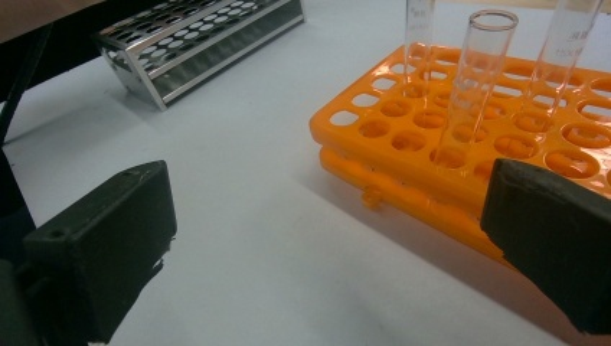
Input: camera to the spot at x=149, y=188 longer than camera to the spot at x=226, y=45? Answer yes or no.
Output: no
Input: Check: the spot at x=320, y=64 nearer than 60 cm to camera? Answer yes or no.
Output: yes
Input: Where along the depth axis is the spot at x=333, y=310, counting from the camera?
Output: 16.3 cm
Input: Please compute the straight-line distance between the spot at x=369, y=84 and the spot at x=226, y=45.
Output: 23.4 cm
